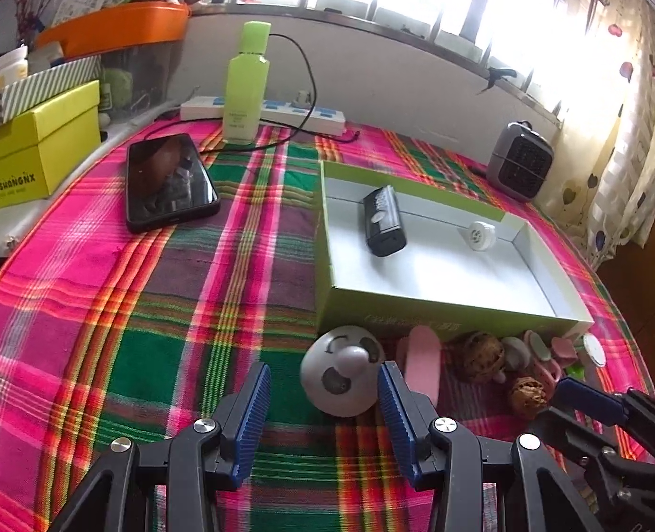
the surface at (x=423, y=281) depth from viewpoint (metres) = 0.20
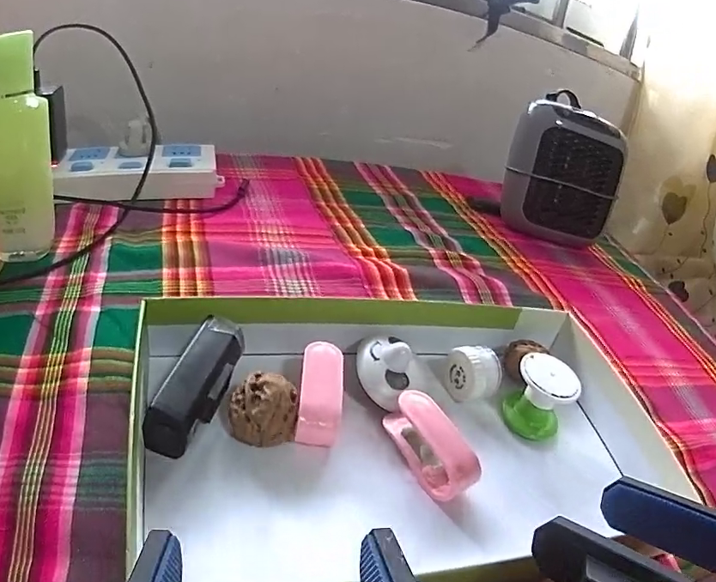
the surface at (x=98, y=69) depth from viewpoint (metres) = 0.51
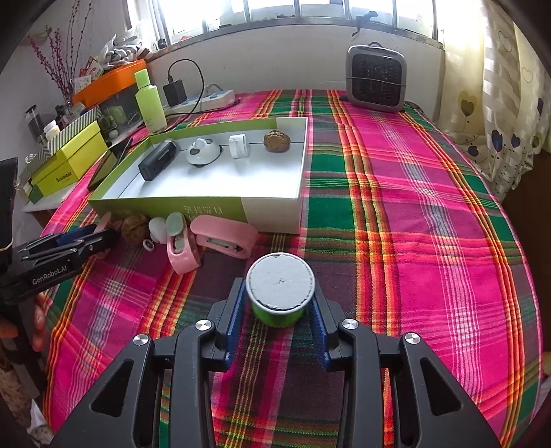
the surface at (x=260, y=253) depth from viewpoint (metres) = 0.15
